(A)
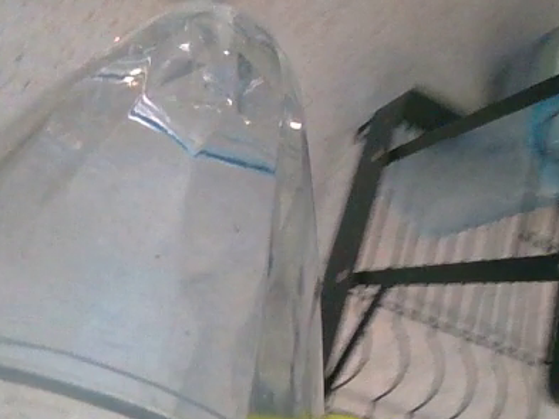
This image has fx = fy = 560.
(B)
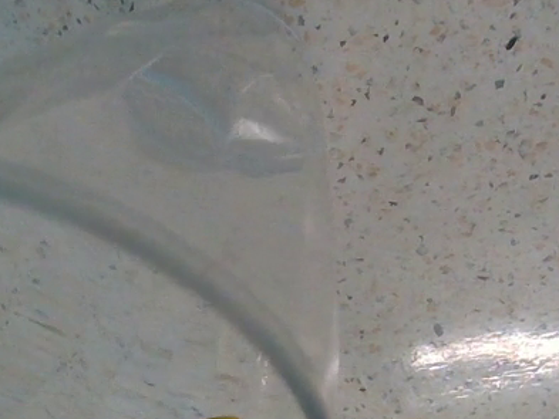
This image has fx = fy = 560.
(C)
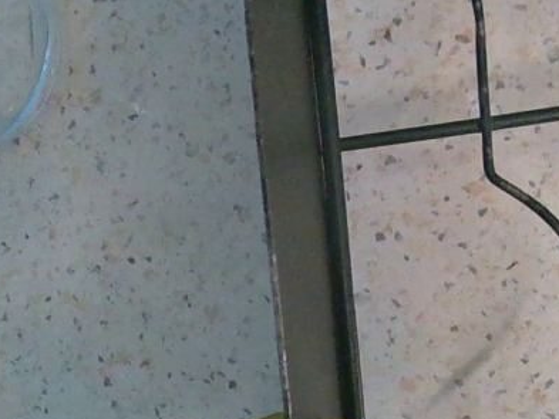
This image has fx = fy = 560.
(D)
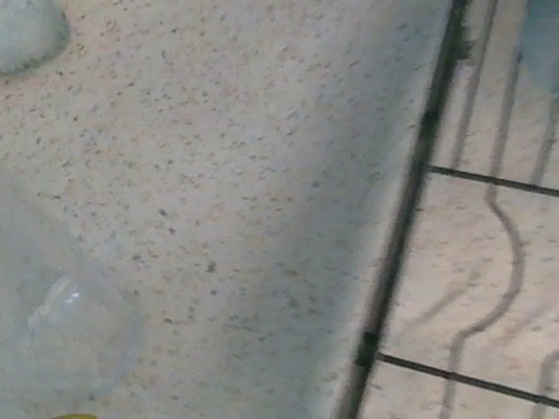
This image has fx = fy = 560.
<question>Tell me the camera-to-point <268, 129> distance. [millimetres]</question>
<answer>approximately 301 millimeters</answer>
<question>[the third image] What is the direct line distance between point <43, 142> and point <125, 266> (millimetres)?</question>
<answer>approximately 45 millimeters</answer>
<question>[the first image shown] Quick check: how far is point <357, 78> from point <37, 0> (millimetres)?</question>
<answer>approximately 252 millimeters</answer>
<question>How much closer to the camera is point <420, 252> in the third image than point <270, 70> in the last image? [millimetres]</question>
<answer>178 millimeters</answer>
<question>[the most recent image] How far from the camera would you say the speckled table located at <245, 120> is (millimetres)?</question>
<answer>approximately 306 millimeters</answer>
